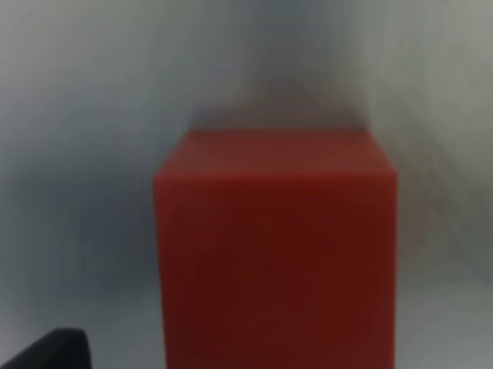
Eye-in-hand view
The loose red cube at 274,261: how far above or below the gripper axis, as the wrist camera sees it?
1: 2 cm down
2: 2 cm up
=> 2
